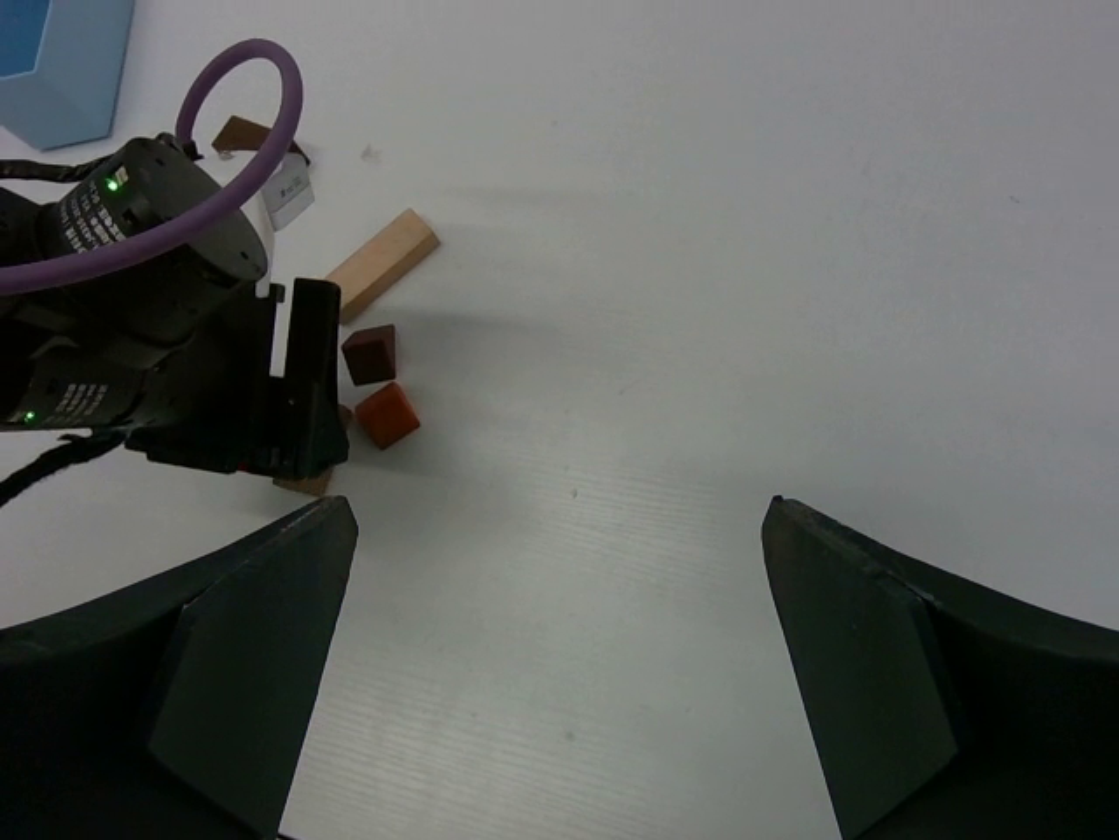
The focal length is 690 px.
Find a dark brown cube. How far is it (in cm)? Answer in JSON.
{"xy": [371, 349], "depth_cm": 43.8}
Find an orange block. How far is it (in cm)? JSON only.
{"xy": [387, 415], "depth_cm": 42.6}
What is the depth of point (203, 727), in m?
0.09
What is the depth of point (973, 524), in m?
0.36
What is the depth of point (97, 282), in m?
0.21
